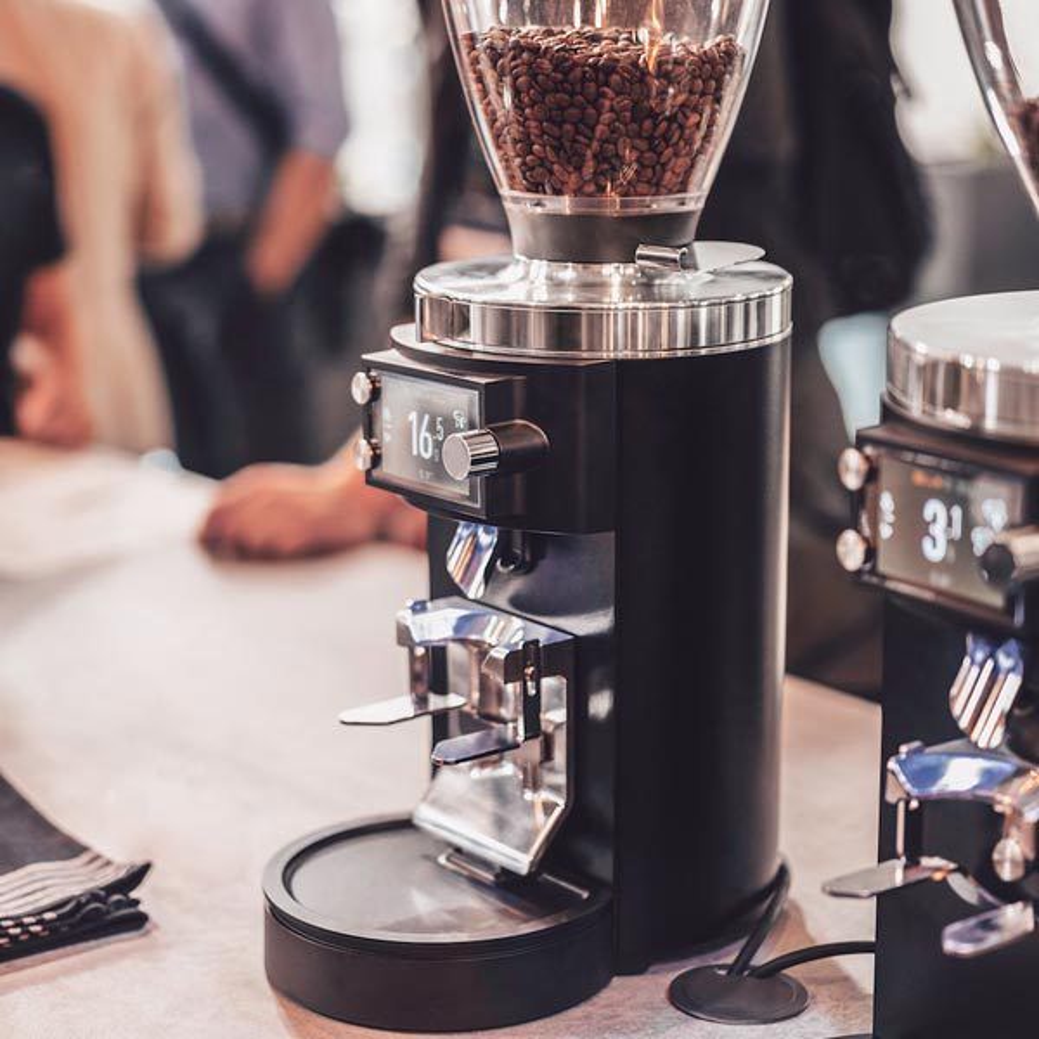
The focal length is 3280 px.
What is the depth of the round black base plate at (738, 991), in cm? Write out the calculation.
Opposite edges: (668, 986), (807, 1005)
Physical size ≈ 6.7 cm
Size in pixels = √((807 − 668)² + (1005 − 986)²) = 140 px
Depth = focal length × physical size ÷ size in pixels = 3280 × 6.7 ÷ 140 = 157.0 cm
